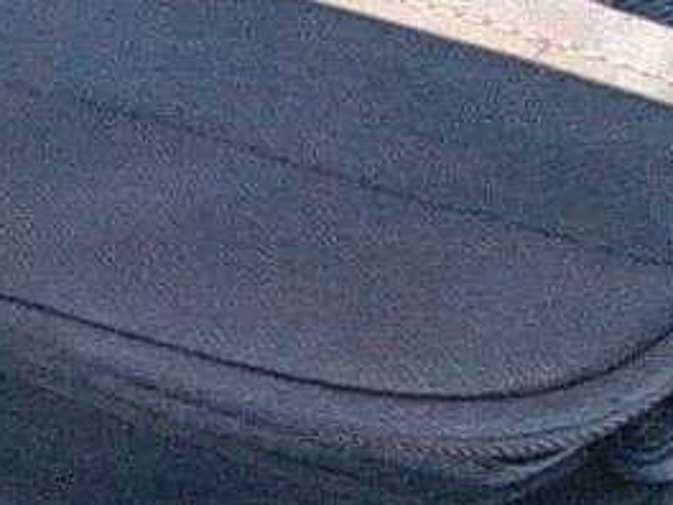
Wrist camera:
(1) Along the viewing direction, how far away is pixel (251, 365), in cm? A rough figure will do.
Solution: Approximately 13 centimeters.
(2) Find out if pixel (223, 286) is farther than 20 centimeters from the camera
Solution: no
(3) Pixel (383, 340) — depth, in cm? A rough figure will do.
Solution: It's 13 centimeters away.
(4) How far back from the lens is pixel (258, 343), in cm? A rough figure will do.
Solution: The camera is 13 centimeters from pixel (258, 343).
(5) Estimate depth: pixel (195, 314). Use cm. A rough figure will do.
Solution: Its depth is about 13 centimeters.
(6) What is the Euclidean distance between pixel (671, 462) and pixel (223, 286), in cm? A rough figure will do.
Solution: I'd say 6 centimeters.
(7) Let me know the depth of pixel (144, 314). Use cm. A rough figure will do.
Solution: Roughly 13 centimeters.
